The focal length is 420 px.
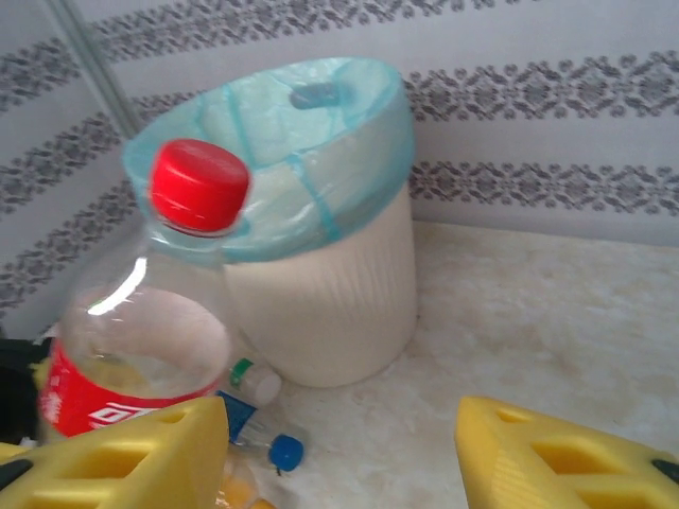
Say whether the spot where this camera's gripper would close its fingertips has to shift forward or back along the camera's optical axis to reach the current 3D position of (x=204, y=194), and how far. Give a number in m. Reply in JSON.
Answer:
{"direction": "forward", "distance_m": 0.030}

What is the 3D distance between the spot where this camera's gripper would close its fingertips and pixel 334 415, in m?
0.398

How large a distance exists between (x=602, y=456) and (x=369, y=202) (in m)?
0.286

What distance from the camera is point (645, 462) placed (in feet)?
0.204

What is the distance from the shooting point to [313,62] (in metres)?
0.473

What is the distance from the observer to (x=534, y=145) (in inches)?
21.47

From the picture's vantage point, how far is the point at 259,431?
0.442 m

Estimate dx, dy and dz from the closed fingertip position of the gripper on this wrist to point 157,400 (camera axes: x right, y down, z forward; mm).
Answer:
(-70, 19, 65)

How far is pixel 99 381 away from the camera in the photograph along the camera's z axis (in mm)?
149

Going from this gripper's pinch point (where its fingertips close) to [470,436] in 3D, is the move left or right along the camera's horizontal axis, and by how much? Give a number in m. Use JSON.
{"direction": "right", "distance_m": 0.026}

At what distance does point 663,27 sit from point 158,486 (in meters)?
0.564

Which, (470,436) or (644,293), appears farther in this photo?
(644,293)

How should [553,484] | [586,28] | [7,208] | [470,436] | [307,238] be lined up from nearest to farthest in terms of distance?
[553,484] < [470,436] < [307,238] < [586,28] < [7,208]

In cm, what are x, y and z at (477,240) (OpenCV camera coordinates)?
(20.8, -2.8, 62.7)

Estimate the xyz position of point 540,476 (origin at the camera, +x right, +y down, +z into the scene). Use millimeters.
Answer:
(29, 31, 60)

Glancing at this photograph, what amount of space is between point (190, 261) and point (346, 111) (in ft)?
1.233

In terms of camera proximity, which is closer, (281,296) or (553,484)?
(553,484)

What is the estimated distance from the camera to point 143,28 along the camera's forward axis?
2.263 ft

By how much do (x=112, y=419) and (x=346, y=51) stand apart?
0.548m

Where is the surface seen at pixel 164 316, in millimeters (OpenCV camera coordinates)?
(-64, 21, 153)

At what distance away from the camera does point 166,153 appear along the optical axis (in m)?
0.123

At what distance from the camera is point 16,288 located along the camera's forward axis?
0.718 m

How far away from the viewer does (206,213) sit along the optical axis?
0.127m

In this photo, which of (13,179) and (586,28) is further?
(13,179)

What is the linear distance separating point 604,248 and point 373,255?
1.213 ft

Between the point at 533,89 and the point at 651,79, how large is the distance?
11.7 cm

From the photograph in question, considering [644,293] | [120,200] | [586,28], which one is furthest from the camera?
[120,200]
